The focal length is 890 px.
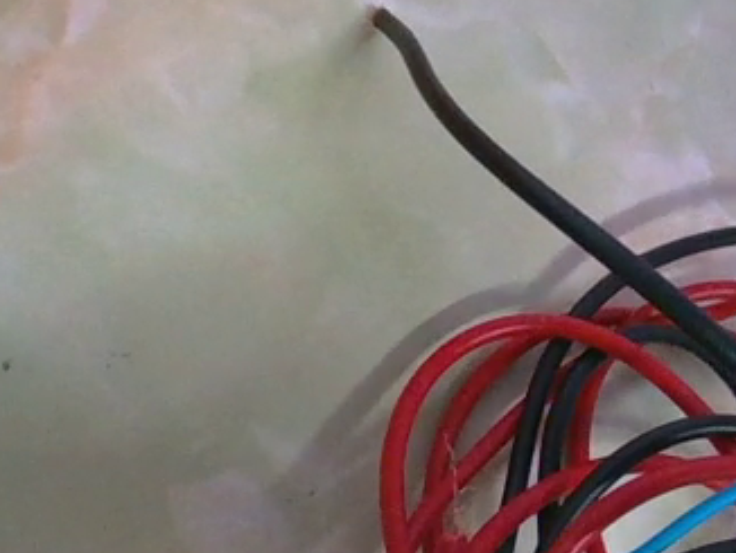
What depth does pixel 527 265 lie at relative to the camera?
5.83 inches

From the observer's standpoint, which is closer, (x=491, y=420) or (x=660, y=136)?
(x=491, y=420)

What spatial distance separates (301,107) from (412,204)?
0.91 inches

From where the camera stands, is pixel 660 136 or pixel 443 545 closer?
pixel 443 545

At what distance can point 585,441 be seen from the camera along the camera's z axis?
0.135 meters

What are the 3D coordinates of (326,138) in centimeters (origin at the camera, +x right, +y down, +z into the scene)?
(-0.7, -2.2, 14.1)

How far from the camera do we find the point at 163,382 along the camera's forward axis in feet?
0.401

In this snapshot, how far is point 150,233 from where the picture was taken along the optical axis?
0.127m

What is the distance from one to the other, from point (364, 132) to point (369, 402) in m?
0.044

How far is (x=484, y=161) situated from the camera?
0.138 meters

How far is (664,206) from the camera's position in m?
0.162

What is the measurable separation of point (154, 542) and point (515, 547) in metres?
0.053

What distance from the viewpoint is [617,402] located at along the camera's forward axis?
14.7 centimetres

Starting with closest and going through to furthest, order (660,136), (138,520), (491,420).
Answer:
(138,520) < (491,420) < (660,136)

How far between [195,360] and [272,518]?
25 millimetres

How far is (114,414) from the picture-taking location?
0.119 m

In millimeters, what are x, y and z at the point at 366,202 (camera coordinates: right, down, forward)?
(0, -12, 141)

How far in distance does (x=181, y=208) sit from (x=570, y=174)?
0.068 m

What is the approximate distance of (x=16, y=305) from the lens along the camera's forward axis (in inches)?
4.66

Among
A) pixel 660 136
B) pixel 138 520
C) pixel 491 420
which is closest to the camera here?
pixel 138 520

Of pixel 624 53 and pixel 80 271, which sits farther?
pixel 624 53

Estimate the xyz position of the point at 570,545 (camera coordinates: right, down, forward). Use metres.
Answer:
(0.027, 0.035, 0.114)
